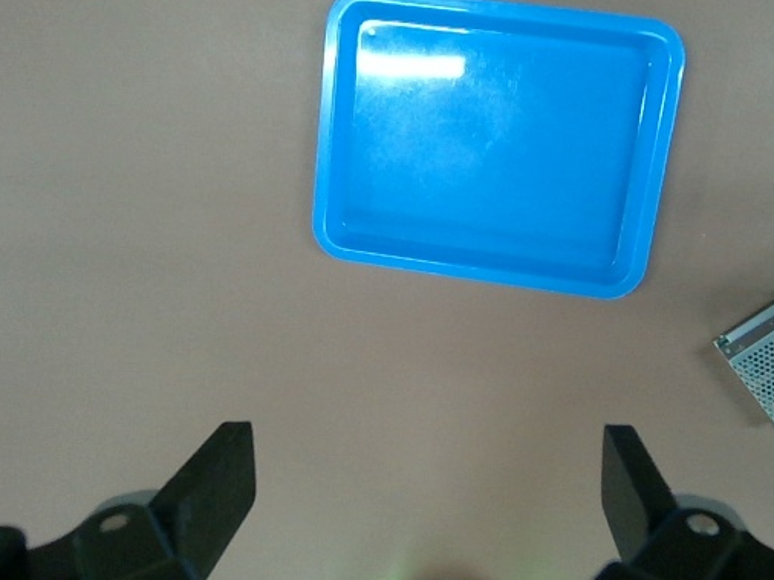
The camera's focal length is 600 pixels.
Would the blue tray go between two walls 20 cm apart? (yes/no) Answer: No.
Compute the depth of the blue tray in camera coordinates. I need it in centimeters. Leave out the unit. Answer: 59.1
